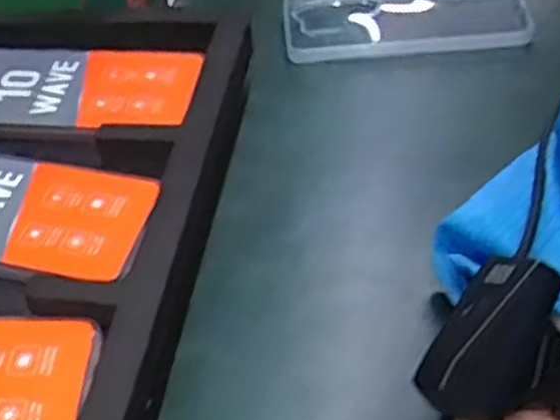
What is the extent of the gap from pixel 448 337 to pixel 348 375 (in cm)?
8.6

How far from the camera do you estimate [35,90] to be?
1.662ft

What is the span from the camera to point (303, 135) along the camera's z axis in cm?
53.4

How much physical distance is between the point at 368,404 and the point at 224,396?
0.07m

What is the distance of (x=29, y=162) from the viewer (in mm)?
457

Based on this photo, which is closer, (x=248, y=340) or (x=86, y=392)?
(x=86, y=392)

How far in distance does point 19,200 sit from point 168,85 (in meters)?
0.12

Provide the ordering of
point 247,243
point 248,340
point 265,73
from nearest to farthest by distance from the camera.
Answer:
1. point 248,340
2. point 247,243
3. point 265,73

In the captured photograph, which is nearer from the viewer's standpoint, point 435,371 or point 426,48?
point 435,371

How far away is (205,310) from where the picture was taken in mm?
413

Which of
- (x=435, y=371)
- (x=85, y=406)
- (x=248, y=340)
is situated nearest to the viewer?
(x=435, y=371)

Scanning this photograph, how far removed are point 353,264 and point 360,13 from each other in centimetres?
24.1

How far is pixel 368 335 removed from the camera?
416mm

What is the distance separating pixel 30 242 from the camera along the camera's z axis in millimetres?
417

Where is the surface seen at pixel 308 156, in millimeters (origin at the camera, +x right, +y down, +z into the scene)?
(18, -35, 521)

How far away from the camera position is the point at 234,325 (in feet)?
1.35

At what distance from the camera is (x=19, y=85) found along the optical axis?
510 mm

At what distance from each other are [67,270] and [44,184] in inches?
2.61

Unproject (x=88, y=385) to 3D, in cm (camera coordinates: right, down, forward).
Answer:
(-8.9, 8.1, 35.8)

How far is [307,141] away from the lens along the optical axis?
53.0 cm

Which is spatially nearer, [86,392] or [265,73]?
[86,392]

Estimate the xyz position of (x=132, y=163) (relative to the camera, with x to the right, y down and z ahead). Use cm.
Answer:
(-8.5, -2.7, 44.9)

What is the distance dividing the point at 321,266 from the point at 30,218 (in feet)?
0.54
